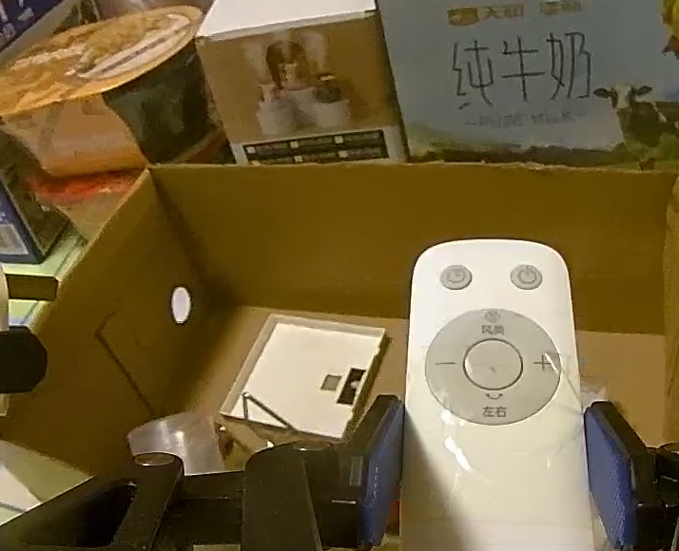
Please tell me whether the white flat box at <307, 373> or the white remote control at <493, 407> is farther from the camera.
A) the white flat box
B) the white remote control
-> A
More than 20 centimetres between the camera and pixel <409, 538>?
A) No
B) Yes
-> A
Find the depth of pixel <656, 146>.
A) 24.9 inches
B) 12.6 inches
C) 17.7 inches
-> C
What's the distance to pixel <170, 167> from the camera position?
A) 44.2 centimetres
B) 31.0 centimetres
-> A
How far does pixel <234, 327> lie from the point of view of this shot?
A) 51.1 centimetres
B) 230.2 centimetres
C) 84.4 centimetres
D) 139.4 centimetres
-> A
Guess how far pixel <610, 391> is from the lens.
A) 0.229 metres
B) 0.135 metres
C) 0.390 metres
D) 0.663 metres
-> C
